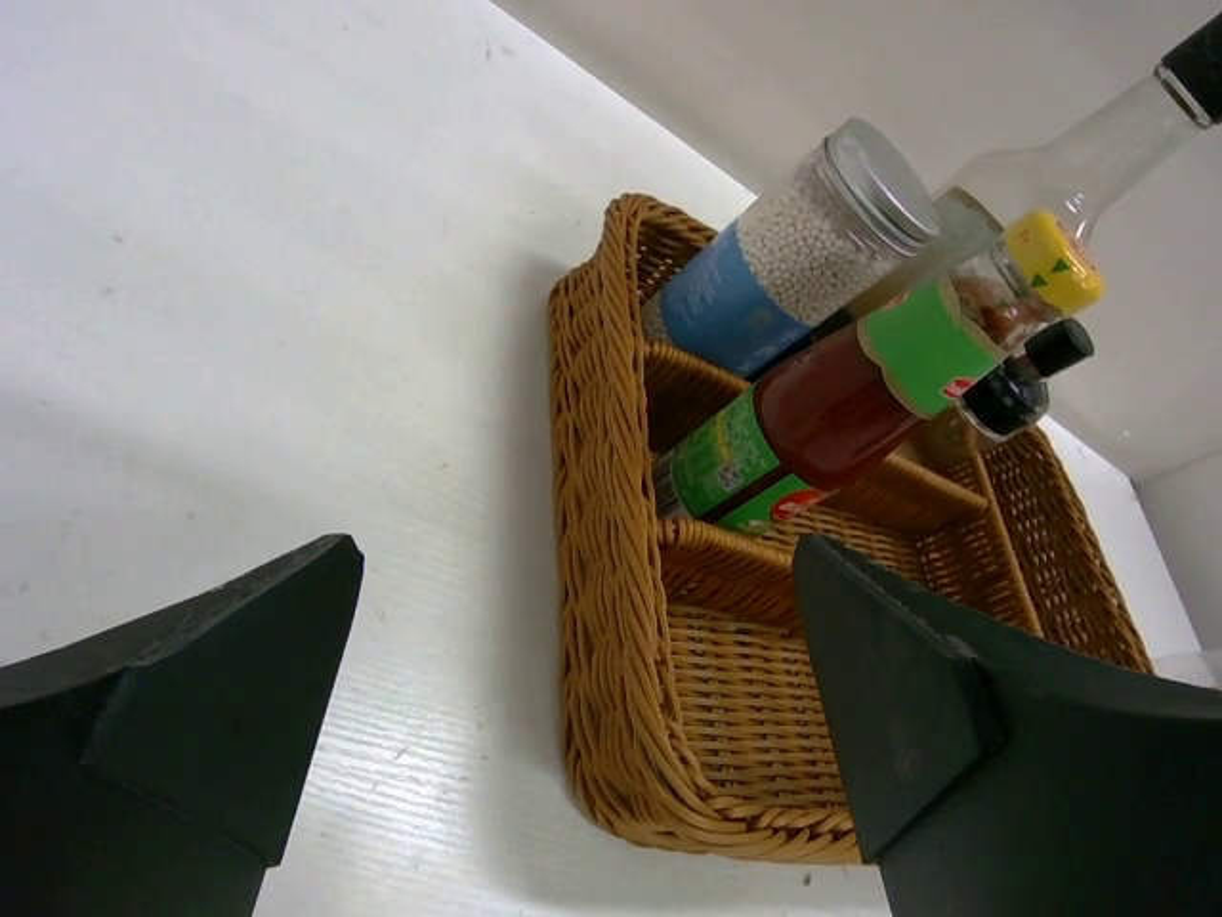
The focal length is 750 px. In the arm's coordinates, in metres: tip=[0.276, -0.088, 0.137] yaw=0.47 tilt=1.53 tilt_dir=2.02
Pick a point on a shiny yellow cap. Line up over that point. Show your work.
Shiny yellow cap: at (1058, 268)
Spot straight below the gripper: (350, 719)
Error right in the picture ≈ 0.115 m
Error up in the picture ≈ 0.096 m
Picture right, in the arm's axes = (cos(yaw), sin(yaw)) = (cos(0.47), sin(0.47)) = (0.892, 0.453)
Picture up, in the arm's axes = (-sin(yaw), cos(yaw)) = (-0.453, 0.892)
Move = error right · picture right + error up · picture up = 0.115 · (0.892, 0.453) + 0.096 · (-0.453, 0.892) = (0.059, 0.138) m
Goal = tip + move = (0.276, -0.088) + (0.059, 0.138) = (0.335, 0.050) m
Length of the move = √(0.059² + 0.138²) = 0.150 m
Lined up before the move (within 0.02 m)? 0.150 ≥ 0.02, so no
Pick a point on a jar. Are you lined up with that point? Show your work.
Jar: at (821, 237)
Spot straight below the gripper: (350, 719)
Error right in the picture ≈ 0.100 m
Error up in the picture ≈ 0.167 m
Picture right, in the arm's axes = (cos(yaw), sin(yaw)) = (cos(0.47), sin(0.47)) = (0.892, 0.453)
Picture up, in the arm's axes = (-sin(yaw), cos(yaw)) = (-0.453, 0.892)
Move = error right · picture right + error up · picture up = 0.100 · (0.892, 0.453) + 0.167 · (-0.453, 0.892) = (0.014, 0.194) m
Goal = tip + move = (0.276, -0.088) + (0.014, 0.194) = (0.290, 0.106) m
Length of the move = √(0.014² + 0.194²) = 0.195 m
Lined up (within 0.02 m)? 0.195 ≥ 0.02, so no
